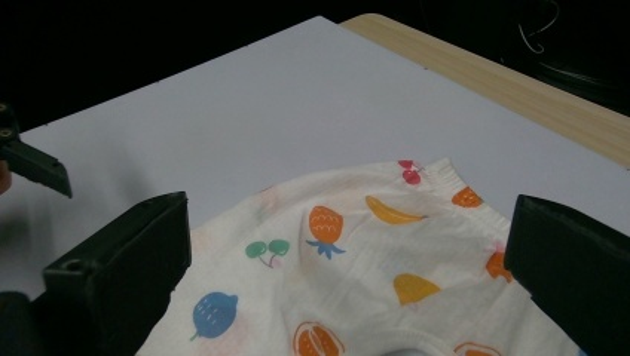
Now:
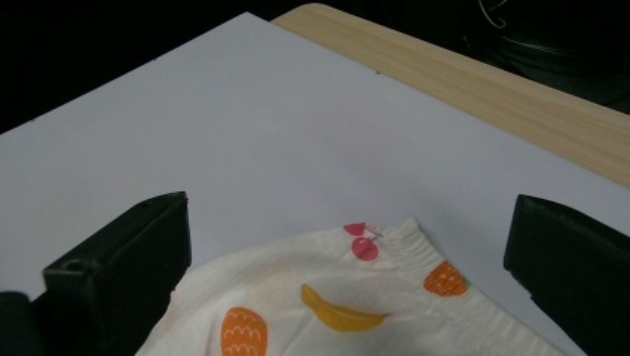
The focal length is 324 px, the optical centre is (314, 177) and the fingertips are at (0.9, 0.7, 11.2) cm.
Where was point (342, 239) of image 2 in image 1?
[396, 169]
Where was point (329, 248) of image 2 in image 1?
[386, 174]
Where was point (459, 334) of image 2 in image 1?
[474, 228]
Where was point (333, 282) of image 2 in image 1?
[388, 195]
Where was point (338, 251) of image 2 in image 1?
[392, 176]
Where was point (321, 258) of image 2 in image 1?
[380, 180]
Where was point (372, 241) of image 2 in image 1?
[417, 172]
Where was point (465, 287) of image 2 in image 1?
[480, 202]
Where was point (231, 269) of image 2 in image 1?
[316, 181]
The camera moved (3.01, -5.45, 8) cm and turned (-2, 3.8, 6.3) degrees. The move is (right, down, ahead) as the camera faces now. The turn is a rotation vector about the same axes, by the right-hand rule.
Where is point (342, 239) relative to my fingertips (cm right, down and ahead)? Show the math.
Match in image 1: (396, 169)
Lens distortion: small
With the camera's turn undone = (396, 169) rotated by (2, -3.8, -6.3) degrees = (372, 150)
Parallax in y = 150 - 239 = -89 px
Pixels from centre = 150 - 177 = -27 px
Depth = (focal length · move down - pixels from centre · move ahead) / parallax = (324 · (-5.45) - (-27) · 8) / (-89) = (-1765.8 - (-216)) / (-89) = -1549.8 / (-89) = 17.4 cm
Right of the camera = (x - centre x) · depth / focal length = (342 - 314) · 17.4 / 324 = 1.5 cm
Down from the camera = (y - centre y) · depth / focal length = (239 - 177) · 17.4 / 324 = 3.3 cm
Offset = (right, down, depth) - fingertips = (1.5, 3.3, 17.4) - (0.9, 0.7, 11.2) = (0.6, 2.6, 6.2) cm
Would closing now pinch that exact spot? no
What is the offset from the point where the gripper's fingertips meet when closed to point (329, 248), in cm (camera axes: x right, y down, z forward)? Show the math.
Match in image 1: (386, 174)
Lens distortion: small
With the camera's turn undone = (386, 174) rotated by (2, -3.8, -6.3) degrees = (362, 156)
Parallax in y = 156 - 248 = -92 px
Pixels from centre = 156 - 177 = -21 px
Depth = (focal length · move down - pixels from centre · move ahead) / parallax = (324 · (-5.45) - (-21) · 8) / (-92) = (-1765.8 - (-168)) / (-92) = -1597.8 / (-92) = 17.4 cm
Right of the camera = (x - centre x) · depth / focal length = (329 - 314) · 17.4 / 324 = 0.8 cm
Down from the camera = (y - centre y) · depth / focal length = (248 - 177) · 17.4 / 324 = 3.8 cm
Offset = (right, down, depth) - fingertips = (0.8, 3.8, 17.4) - (0.9, 0.7, 11.2) = (-0.1, 3.1, 6.2) cm
Would closing now pinch that exact spot? no
